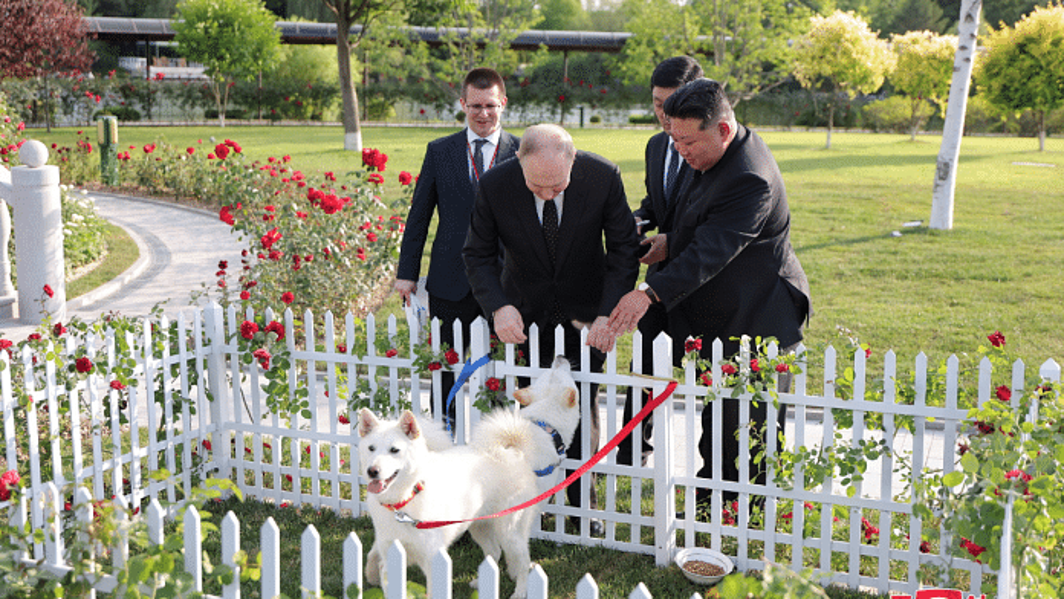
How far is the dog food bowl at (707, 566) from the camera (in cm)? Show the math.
Edges: (676, 564), (733, 564)
True size ≈ 24.2 cm
Apparent size = 733 - 676 = 57 px
Focal length ≈ 910 px
Distance = focal length × true size / apparent size = 910 × 24.2 / 57 = 386.4 cm
